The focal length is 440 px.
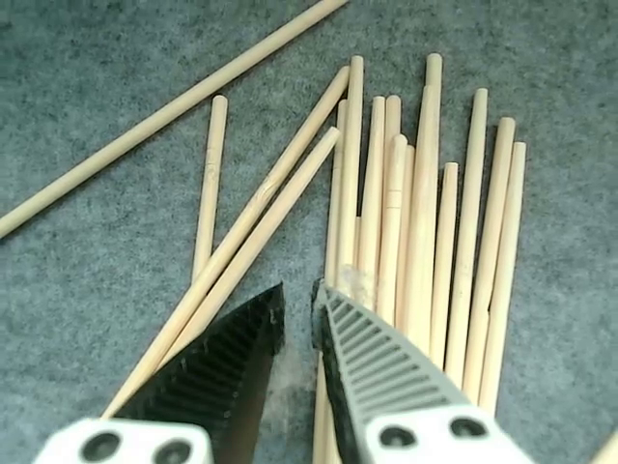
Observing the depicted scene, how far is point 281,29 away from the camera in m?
0.153

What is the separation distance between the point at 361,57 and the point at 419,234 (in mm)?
63

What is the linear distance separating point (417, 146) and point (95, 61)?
0.376 feet

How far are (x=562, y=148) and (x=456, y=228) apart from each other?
0.046 m

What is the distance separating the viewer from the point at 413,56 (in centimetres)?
15.5

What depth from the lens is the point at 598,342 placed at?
14.6 centimetres

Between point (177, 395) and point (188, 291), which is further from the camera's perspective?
point (188, 291)

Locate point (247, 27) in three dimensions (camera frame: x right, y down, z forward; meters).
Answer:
(-0.020, -0.070, 0.156)

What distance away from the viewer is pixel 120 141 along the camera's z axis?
0.485 ft

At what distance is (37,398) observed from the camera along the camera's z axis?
140mm

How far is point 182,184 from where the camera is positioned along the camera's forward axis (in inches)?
5.90

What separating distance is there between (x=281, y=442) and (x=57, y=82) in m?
0.142

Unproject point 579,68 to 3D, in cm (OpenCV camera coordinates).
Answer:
(9.7, -5.5, 15.4)

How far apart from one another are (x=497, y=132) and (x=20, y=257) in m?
0.165

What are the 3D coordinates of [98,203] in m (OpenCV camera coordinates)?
(-0.069, -0.008, 0.148)

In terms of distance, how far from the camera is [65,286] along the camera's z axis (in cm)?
14.4

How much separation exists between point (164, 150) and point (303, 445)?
0.107 meters

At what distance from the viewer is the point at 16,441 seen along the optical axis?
0.137 meters

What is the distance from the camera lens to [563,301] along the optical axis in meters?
0.147

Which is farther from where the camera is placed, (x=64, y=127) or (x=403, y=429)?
(x=64, y=127)
